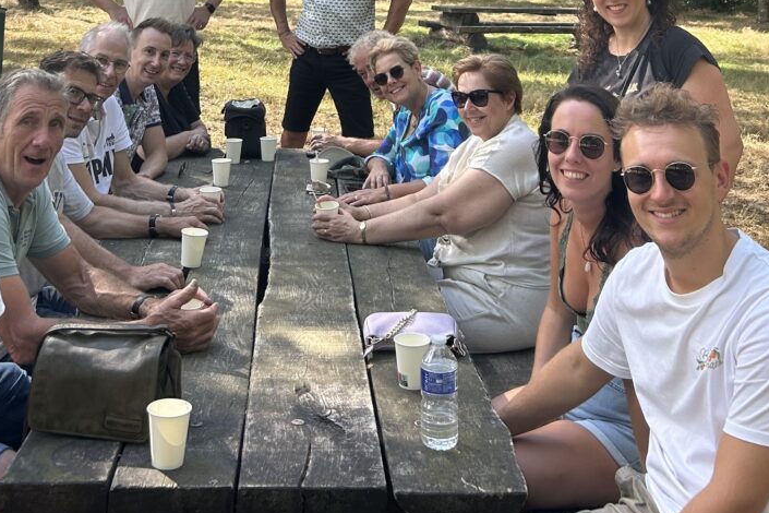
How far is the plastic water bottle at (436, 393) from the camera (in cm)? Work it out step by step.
Endpoints: (439, 336), (439, 451)
Real span ≈ 25.6 cm
Span in pixels = 451 - 336 = 115 px
Focal length ≈ 910 px
Depth = focal length × real span / span in pixels = 910 × 25.6 / 115 = 202.6 cm
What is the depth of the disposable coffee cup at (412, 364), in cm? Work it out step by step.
Endpoints: (414, 332), (404, 389)
Real span ≈ 14.3 cm
Span in pixels = √((414 - 404)² + (389 - 332)²) = 58 px
Depth = focal length × real span / span in pixels = 910 × 14.3 / 58 = 224.4 cm
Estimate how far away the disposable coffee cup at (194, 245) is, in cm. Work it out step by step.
Endpoints: (195, 227), (192, 269)
Real span ≈ 14.6 cm
Span in pixels = √((195 - 192)² + (269 - 227)²) = 42 px
Depth = focal length × real span / span in pixels = 910 × 14.6 / 42 = 316.3 cm
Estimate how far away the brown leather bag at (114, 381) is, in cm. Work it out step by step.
Endpoints: (30, 381), (181, 381)
Real span ≈ 33.0 cm
Span in pixels = 181 - 30 = 151 px
Depth = focal length × real span / span in pixels = 910 × 33.0 / 151 = 198.9 cm
